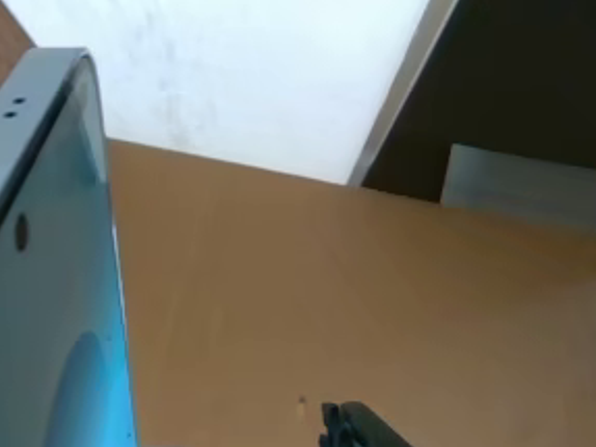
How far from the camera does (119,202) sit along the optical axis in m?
0.955

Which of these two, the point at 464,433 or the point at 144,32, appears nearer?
the point at 144,32

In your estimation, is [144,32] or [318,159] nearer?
[144,32]

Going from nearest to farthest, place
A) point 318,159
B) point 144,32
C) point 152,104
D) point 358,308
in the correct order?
point 144,32
point 152,104
point 318,159
point 358,308

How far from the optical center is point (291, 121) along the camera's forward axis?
2.456ft

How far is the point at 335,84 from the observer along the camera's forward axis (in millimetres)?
625

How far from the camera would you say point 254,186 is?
3.140 ft

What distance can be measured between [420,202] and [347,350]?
0.722 ft

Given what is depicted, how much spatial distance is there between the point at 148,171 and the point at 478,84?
1.480 ft

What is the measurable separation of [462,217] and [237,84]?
1.333 feet

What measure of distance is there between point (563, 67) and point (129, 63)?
1.566 ft

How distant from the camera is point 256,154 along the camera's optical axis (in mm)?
908

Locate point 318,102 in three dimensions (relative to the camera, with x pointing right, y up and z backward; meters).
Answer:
(0.017, 0.119, -0.678)

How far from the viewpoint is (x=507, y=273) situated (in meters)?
0.926

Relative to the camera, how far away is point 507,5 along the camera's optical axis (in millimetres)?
714

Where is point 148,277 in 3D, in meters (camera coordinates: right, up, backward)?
(-0.211, -0.076, -0.932)

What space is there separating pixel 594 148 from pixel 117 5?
0.682 metres

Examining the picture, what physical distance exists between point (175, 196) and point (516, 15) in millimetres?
486

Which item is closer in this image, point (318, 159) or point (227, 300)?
point (318, 159)

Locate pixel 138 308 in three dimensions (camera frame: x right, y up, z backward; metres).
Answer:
(-0.224, -0.119, -0.923)

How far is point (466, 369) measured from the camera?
902 mm

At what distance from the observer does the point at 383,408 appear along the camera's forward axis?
894 millimetres

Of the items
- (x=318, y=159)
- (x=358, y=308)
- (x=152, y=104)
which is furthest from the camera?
(x=358, y=308)
